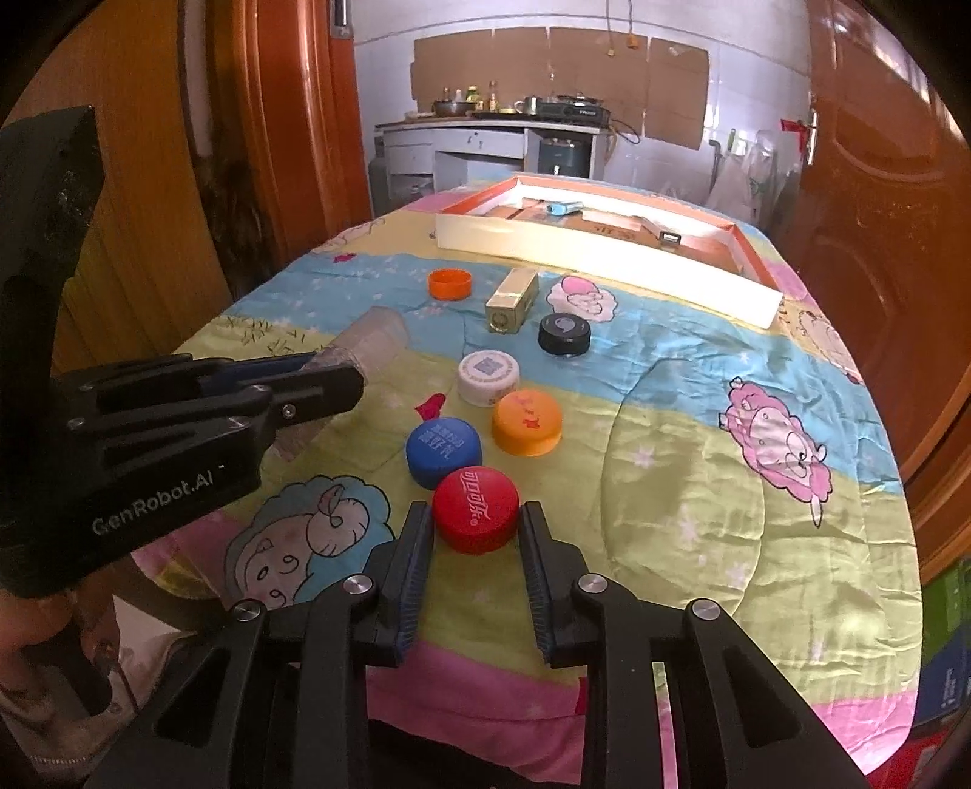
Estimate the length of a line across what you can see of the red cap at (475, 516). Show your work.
True size: about 3.0 cm
Opposite edges: (475, 467), (475, 553)
Apparent size = 553 - 467 = 86 px
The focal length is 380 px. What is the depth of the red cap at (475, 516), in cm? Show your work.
Distance = focal length * true size / apparent size = 380 * 3.0 / 86 = 13.3 cm
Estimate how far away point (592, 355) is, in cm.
20.0
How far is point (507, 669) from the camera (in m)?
0.095
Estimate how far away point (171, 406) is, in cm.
7.7
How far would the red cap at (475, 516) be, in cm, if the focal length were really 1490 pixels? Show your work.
Distance = focal length * true size / apparent size = 1490 * 3.0 / 86 = 52.0 cm
